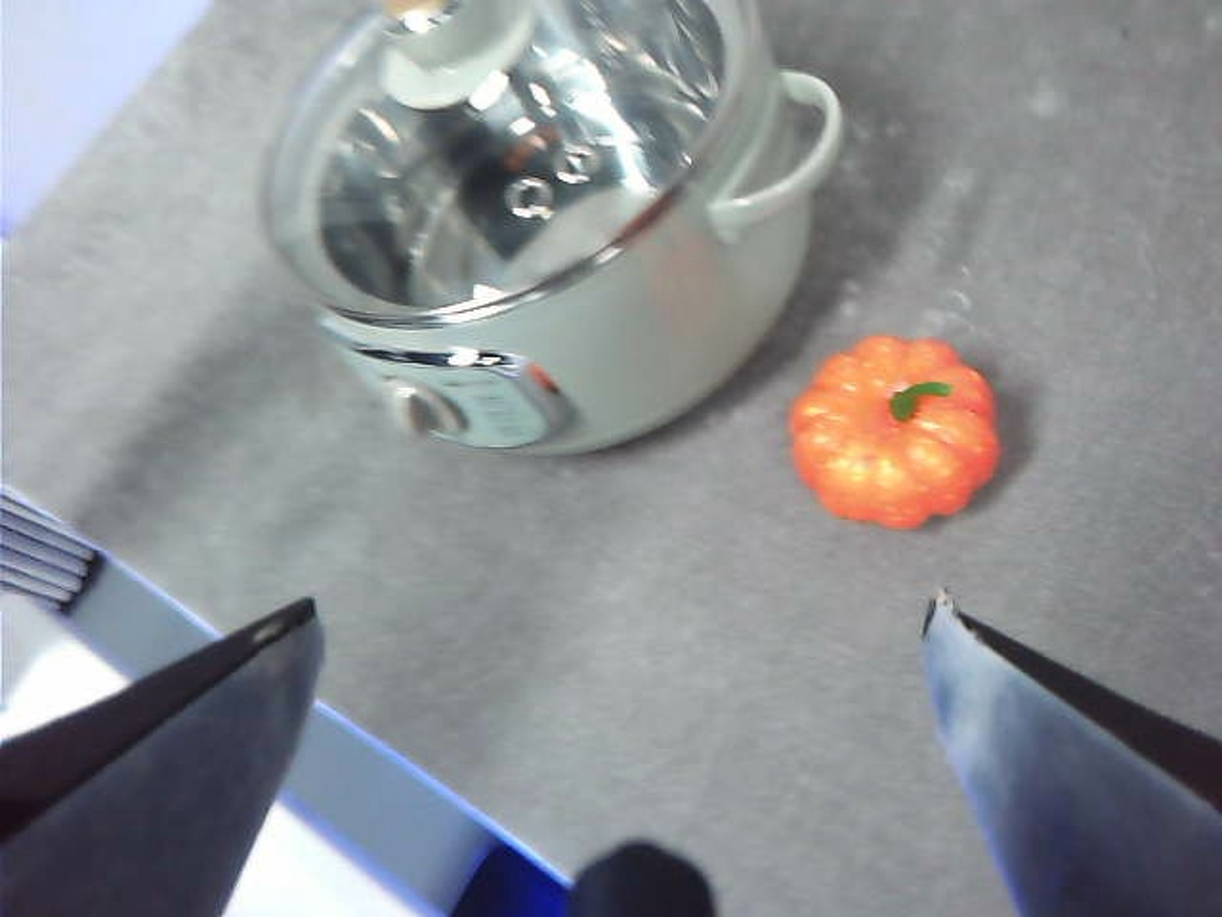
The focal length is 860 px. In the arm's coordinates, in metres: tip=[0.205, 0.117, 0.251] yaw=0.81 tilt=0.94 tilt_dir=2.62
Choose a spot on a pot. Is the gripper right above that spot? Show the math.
Pot: at (592, 325)
Going straight down, the gripper lands at: (811, 830)
Gap right in the picture ~ -0.053 m
Gap up in the picture ~ 0.170 m
Picture right, in the arm's axes = (cos(yaw), sin(yaw)) = (cos(0.81), sin(0.81)) = (0.689, 0.724)
Picture up, in the arm's axes = (-sin(yaw), cos(yaw)) = (-0.724, 0.689)
Move = gap right * picture right + gap up * picture up = -0.053 * (0.689, 0.724) + 0.170 * (-0.724, 0.689) = (-0.160, 0.079) m
New position = tip + move = (0.205, 0.117) + (-0.160, 0.079) = (0.045, 0.196) m
Length of the move = sqrt((-0.160)**2 + 0.079**2) = 0.178 m
Lined up (within 0.02 m)? 0.178 >= 0.02, so no
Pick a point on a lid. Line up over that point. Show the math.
Lid: at (506, 142)
Going straight down, the gripper lands at: (811, 830)
Gap right in the picture ~ -0.124 m
Gap up in the picture ~ 0.352 m
Picture right, in the arm's axes = (cos(yaw), sin(yaw)) = (cos(0.81), sin(0.81)) = (0.689, 0.724)
Picture up, in the arm's axes = (-sin(yaw), cos(yaw)) = (-0.724, 0.689)
Move = gap right * picture right + gap up * picture up = -0.124 * (0.689, 0.724) + 0.352 * (-0.724, 0.689) = (-0.340, 0.153) m
New position = tip + move = (0.205, 0.117) + (-0.340, 0.153) = (-0.135, 0.270) m
Length of the move = sqrt((-0.340)**2 + 0.153**2) = 0.373 m
Already lined up (within 0.02 m)? 0.373 >= 0.02, so no
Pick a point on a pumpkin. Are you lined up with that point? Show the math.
Pumpkin: at (892, 426)
Going straight down, the gripper lands at: (811, 830)
Gap right in the picture ~ 0.054 m
Gap up in the picture ~ 0.138 m
Picture right, in the arm's axes = (cos(yaw), sin(yaw)) = (cos(0.81), sin(0.81)) = (0.689, 0.724)
Picture up, in the arm's axes = (-sin(yaw), cos(yaw)) = (-0.724, 0.689)
Move = gap right * picture right + gap up * picture up = 0.054 * (0.689, 0.724) + 0.138 * (-0.724, 0.689) = (-0.063, 0.134) m
New position = tip + move = (0.205, 0.117) + (-0.063, 0.134) = (0.142, 0.251) m
Length of the move = sqrt((-0.063)**2 + 0.134**2) = 0.148 m
Lined up (within 0.02 m)? 0.148 >= 0.02, so no
